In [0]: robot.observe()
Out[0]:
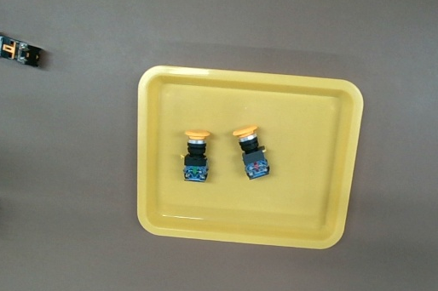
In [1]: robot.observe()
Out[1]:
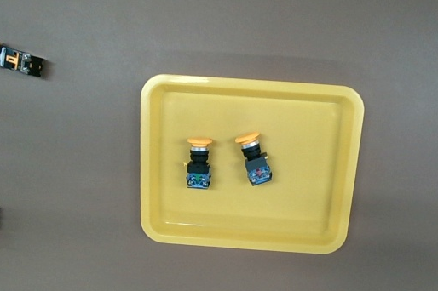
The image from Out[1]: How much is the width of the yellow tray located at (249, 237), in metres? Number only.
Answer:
0.333
